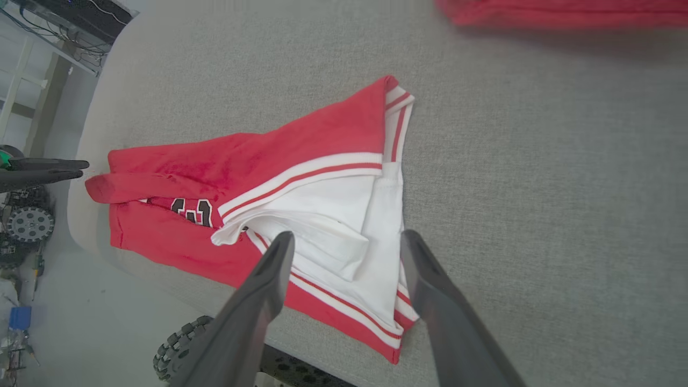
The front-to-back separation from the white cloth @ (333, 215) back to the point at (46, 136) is 57.2 inches.
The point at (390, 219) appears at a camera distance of 7.1 inches.
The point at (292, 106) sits 9.7 inches from the camera.
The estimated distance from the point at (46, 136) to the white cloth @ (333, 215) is 96.9 inches.
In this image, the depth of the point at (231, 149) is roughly 9.7 inches.
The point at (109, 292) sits 41.8 inches from the camera.
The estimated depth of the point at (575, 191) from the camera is 5.7 inches.
